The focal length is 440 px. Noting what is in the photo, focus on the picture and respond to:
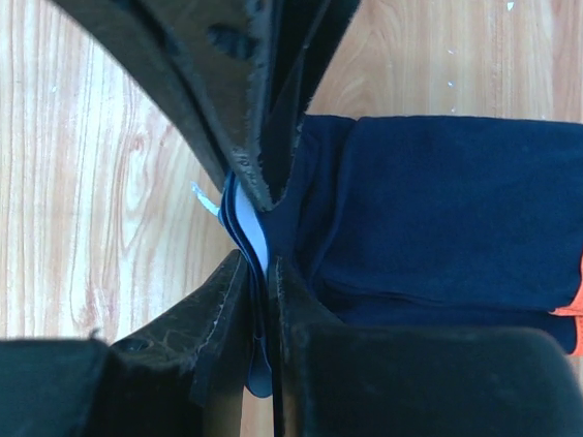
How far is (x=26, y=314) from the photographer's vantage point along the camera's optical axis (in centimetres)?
17.6

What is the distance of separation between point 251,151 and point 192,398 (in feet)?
0.189

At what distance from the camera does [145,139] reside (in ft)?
0.601

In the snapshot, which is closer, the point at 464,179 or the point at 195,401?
the point at 195,401

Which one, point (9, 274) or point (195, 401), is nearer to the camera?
point (195, 401)

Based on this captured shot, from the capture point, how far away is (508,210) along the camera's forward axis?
180 mm

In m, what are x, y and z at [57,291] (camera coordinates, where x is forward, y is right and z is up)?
(0.178, -0.096, -0.030)

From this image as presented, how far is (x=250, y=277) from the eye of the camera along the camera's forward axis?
0.132m

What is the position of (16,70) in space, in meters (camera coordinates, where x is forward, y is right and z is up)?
(0.178, -0.114, 0.061)

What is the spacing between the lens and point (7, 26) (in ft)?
0.582

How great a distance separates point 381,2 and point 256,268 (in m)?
0.138

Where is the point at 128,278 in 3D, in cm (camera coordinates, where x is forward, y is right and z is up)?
(18.1, -6.7, -2.5)

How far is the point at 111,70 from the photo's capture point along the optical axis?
18.2 centimetres

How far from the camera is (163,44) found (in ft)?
0.249

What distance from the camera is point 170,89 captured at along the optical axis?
3.52 inches

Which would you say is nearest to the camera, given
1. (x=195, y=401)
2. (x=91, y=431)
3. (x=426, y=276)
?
(x=91, y=431)

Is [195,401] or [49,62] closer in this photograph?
[195,401]

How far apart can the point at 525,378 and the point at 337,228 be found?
14.5 centimetres

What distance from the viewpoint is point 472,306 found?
7.01 inches

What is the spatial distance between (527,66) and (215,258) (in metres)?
0.165

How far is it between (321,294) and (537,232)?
0.291 ft

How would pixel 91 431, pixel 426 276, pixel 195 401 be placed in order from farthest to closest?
pixel 426 276, pixel 195 401, pixel 91 431

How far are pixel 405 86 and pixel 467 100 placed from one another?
2.9 cm
